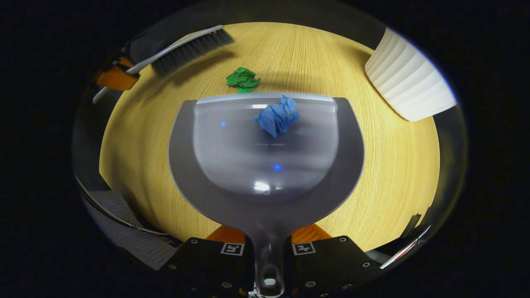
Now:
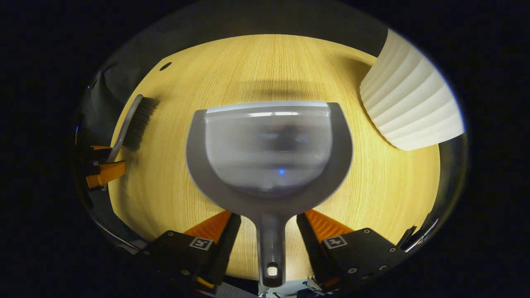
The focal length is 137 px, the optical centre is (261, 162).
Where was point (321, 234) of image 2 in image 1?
on the gripper
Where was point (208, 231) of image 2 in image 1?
on the gripper
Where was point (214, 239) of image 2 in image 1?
on the gripper
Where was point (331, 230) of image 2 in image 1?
on the gripper
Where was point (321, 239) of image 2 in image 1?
on the gripper
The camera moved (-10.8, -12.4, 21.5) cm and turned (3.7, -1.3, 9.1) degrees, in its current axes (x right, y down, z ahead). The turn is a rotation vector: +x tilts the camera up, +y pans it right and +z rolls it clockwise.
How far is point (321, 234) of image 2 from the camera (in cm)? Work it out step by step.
Same point in image 1: it moves with the camera, so can't triangulate
Estimated depth ≈ 8.3 cm
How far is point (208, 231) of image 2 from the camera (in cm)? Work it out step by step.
Same point in image 1: it moves with the camera, so can't triangulate
Estimated depth ≈ 9.1 cm
